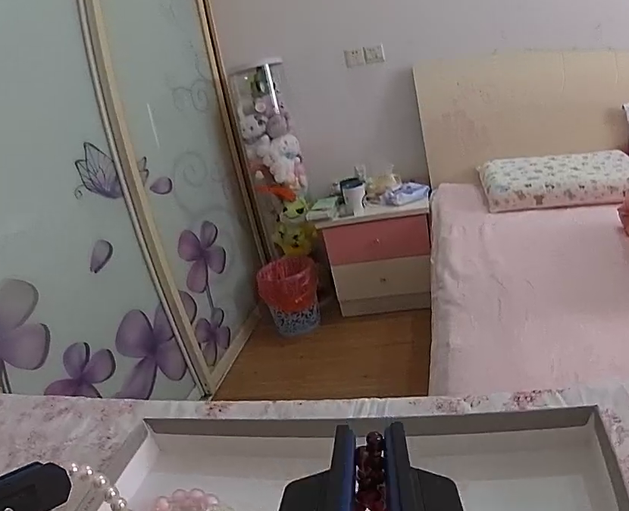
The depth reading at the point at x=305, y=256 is 2.13 m.
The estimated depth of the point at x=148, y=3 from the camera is 1.62 m.
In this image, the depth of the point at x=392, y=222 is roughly 1.87 m.
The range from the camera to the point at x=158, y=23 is 1.69 m.
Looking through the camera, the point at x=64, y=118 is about 1.23 m away.
